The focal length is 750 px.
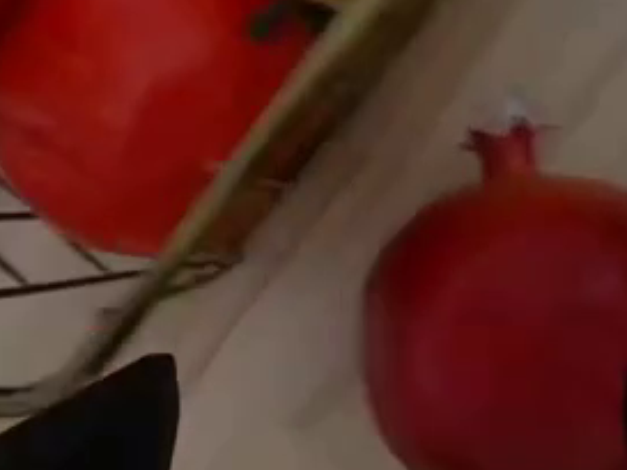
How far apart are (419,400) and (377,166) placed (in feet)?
0.31

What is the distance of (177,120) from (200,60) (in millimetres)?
12

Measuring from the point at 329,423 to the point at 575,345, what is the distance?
10.1cm

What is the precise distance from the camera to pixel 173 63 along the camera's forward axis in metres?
0.14

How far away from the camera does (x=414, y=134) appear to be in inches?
8.72

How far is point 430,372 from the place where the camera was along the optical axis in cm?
14.4

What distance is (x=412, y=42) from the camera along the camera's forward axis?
22.4 centimetres

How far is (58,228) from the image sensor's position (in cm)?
15.4

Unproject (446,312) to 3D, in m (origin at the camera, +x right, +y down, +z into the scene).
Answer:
(0.026, 0.015, 0.144)

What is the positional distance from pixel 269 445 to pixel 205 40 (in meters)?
0.13

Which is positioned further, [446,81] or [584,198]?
[446,81]

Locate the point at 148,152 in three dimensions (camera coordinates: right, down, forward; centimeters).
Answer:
(-3.1, -1.5, 14.1)

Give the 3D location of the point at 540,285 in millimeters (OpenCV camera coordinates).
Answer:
(44, 10, 142)

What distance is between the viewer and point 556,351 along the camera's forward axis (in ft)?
0.46

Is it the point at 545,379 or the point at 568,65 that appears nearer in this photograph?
the point at 545,379

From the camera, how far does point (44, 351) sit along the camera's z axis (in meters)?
0.24

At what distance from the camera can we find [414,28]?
0.22 meters

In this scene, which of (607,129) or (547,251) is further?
(607,129)

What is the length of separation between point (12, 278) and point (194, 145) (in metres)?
0.13

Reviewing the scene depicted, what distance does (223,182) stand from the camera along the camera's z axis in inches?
4.16

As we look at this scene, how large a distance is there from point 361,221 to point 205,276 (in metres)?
0.05
